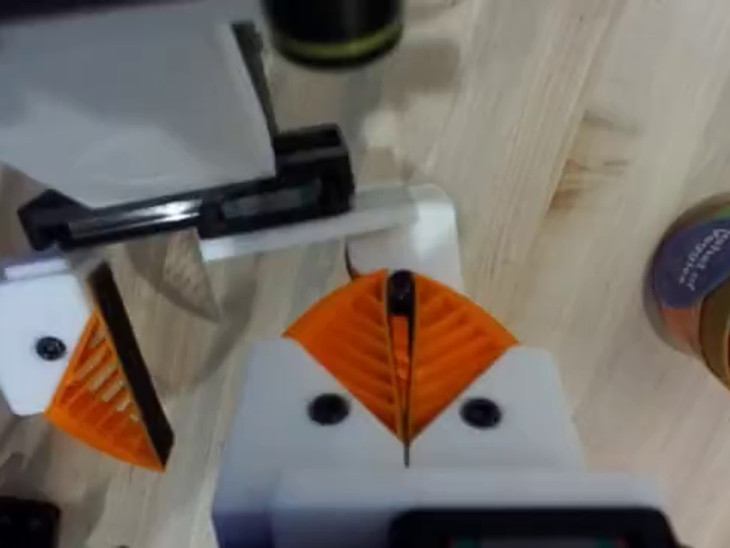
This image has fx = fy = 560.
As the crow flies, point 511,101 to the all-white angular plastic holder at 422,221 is 21.0 cm.
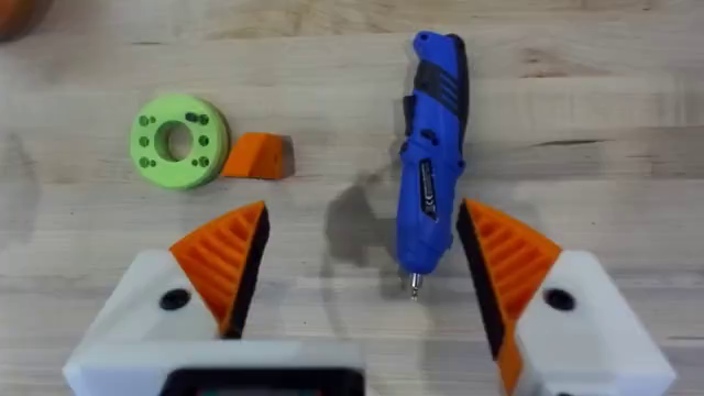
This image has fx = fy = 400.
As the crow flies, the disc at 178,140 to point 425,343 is 30.2 cm.
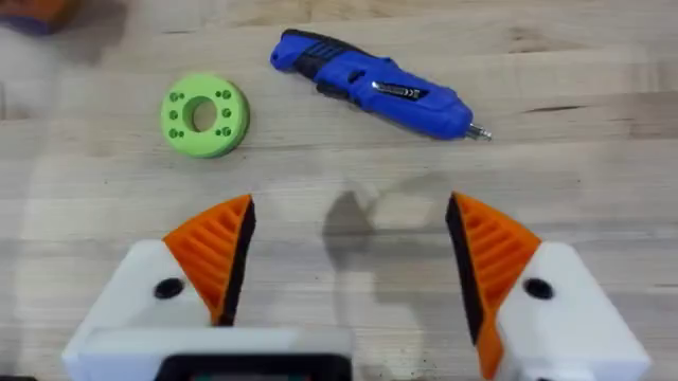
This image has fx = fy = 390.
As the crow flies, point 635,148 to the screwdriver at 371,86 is 26.1 cm.
